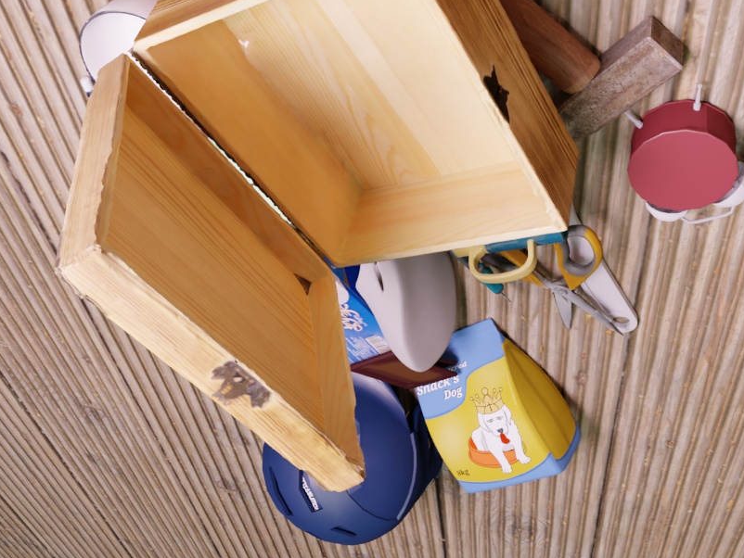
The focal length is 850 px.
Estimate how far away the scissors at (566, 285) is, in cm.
91.5
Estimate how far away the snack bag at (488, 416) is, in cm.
108.2
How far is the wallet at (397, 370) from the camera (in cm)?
103.5
